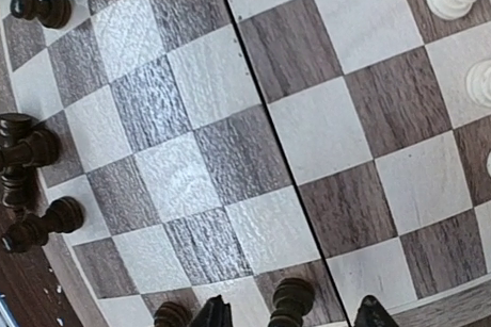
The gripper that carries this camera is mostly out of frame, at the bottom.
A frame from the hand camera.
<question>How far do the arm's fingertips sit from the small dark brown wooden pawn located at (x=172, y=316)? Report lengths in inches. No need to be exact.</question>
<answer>3 in</answer>
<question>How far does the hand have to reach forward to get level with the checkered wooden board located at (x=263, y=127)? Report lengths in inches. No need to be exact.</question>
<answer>2 in</answer>
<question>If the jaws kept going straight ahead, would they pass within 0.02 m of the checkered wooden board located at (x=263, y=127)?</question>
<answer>no</answer>
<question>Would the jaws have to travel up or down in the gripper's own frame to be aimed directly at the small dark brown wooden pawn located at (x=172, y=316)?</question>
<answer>down</answer>
